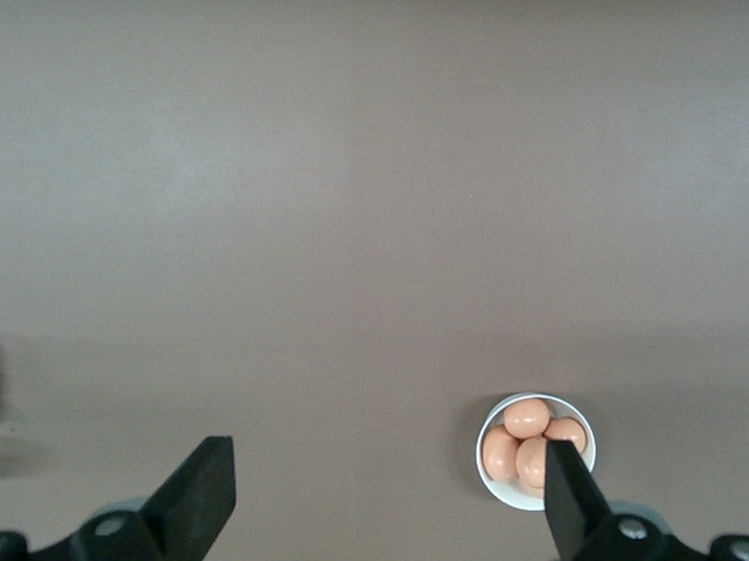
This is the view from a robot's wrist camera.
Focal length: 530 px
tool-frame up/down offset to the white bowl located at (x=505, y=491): 0.22 meters down
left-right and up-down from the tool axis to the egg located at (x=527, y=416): 0.11 meters right; 0.14 meters down
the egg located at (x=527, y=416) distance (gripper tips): 0.38 meters
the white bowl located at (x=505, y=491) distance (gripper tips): 0.41 meters
